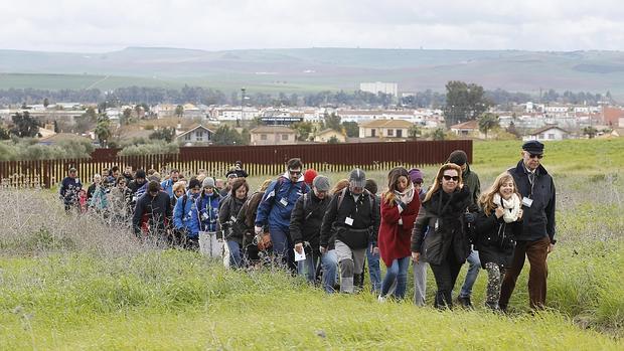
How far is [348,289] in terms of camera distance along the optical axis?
41.2 feet

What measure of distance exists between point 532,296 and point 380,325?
3014 millimetres

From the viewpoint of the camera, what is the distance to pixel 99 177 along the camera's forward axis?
22.8 meters

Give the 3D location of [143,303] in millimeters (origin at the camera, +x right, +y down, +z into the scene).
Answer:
(-1776, 1346, 11328)

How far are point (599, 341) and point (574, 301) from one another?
3780 mm

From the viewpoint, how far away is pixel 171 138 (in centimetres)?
7525

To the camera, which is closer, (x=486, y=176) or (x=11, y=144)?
(x=486, y=176)

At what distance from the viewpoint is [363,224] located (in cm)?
1270

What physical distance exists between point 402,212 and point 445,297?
4.15ft

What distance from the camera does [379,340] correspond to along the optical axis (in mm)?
8648

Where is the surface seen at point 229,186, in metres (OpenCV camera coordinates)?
(-1.25, 0.17, 16.38)

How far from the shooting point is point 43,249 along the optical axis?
16.2 meters

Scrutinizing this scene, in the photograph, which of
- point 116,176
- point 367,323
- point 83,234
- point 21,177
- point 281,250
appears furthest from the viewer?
point 21,177

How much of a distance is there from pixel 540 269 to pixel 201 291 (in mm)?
3657

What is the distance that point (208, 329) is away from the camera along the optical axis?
938 cm

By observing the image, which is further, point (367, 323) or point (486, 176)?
point (486, 176)

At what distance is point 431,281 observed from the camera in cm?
1370

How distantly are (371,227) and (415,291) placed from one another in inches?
42.5

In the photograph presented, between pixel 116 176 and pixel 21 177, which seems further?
pixel 21 177

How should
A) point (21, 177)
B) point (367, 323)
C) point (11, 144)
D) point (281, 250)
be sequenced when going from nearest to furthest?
point (367, 323)
point (281, 250)
point (21, 177)
point (11, 144)

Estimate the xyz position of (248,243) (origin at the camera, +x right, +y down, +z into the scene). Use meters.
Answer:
(-0.85, 0.91, 14.24)

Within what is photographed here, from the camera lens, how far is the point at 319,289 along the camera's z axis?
41.3 ft

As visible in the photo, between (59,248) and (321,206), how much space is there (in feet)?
17.9
